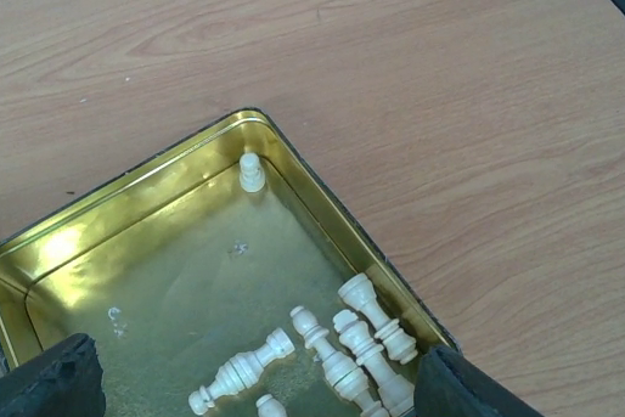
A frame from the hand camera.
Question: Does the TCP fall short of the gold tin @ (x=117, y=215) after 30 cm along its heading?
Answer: No.

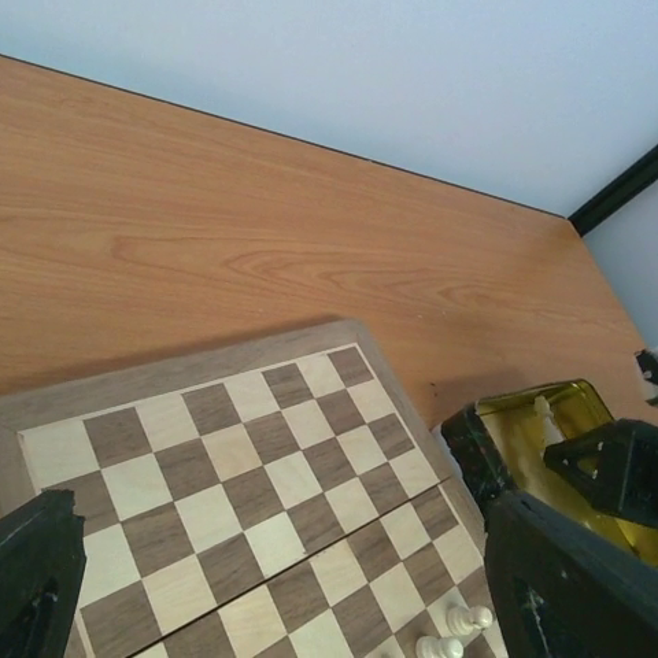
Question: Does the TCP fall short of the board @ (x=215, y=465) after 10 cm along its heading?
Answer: Yes.

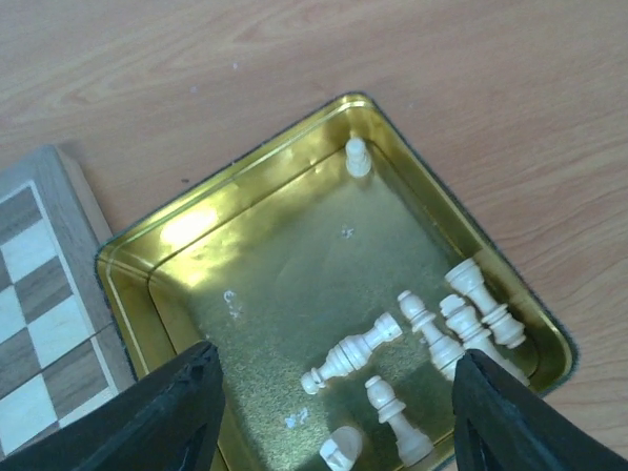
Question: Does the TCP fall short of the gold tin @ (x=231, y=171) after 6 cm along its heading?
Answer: Yes.

